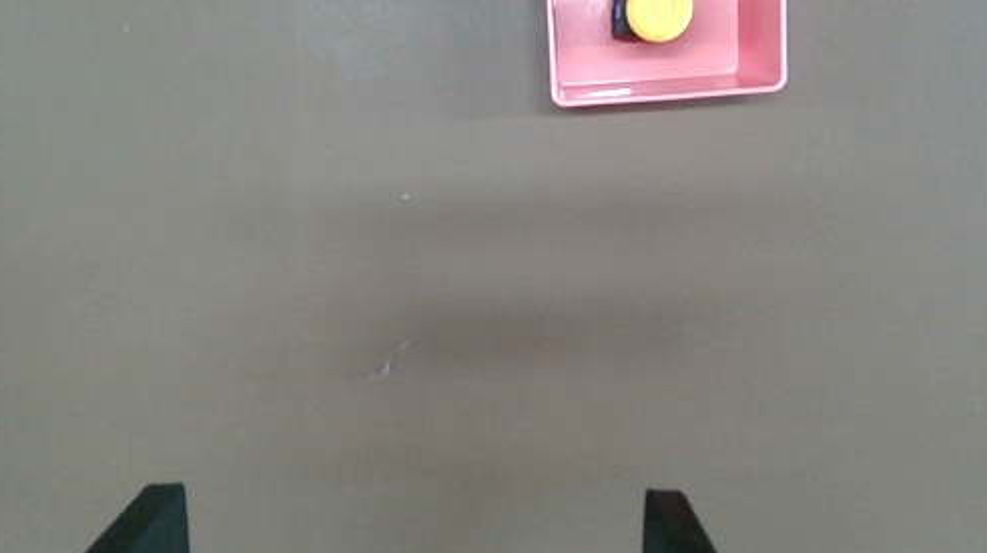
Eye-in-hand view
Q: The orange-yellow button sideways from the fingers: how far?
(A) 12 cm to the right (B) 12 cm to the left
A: A
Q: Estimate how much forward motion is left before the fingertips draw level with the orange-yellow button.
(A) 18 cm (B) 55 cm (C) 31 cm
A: C
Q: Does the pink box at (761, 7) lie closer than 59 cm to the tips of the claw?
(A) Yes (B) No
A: A
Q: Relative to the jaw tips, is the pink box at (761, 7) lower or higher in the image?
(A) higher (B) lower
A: A
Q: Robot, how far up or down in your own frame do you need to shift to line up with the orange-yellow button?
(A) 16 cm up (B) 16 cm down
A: A
